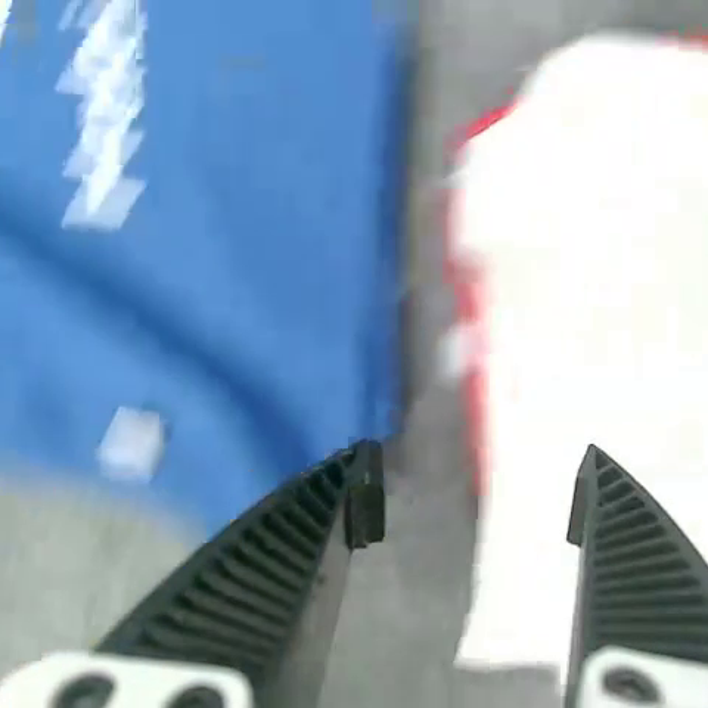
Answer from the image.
Operator: depth of the small white label @ (132, 443)
Robot: 0.232 meters
Operator: The small white label @ (132, 443) less wide than 0.04 meters? Return a boolean.
Robot: True
